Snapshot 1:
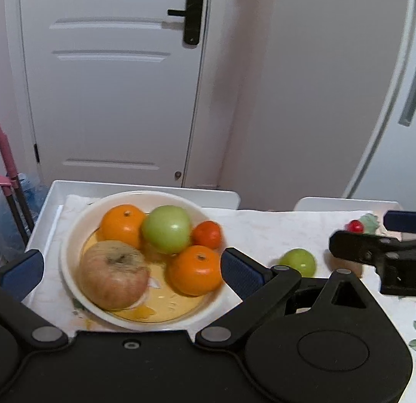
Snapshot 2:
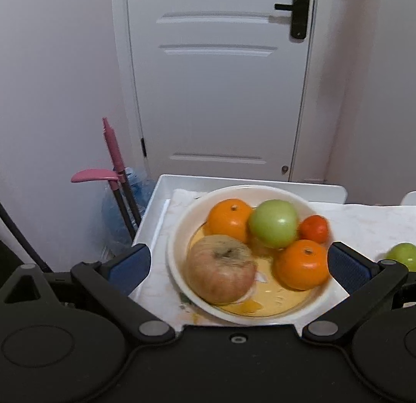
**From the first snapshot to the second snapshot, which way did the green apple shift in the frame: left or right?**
right

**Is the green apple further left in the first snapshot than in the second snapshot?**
yes

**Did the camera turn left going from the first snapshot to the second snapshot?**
yes

